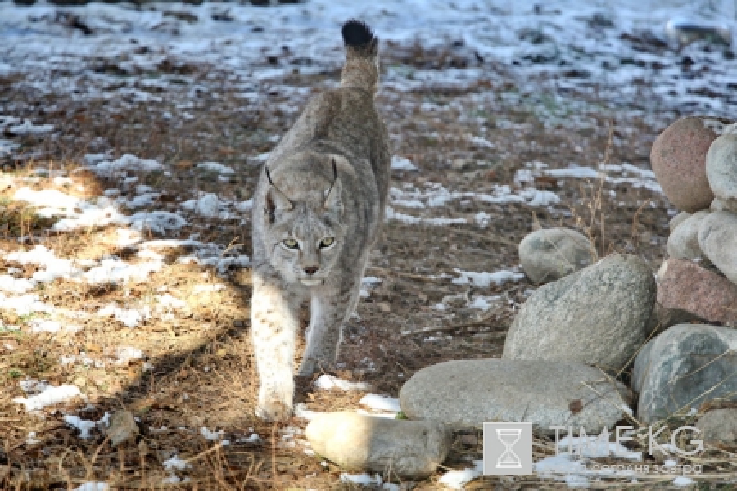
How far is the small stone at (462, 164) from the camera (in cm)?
1720.3
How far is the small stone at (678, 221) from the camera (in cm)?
1046.9
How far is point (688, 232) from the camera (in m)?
9.641
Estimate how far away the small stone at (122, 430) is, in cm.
725.8
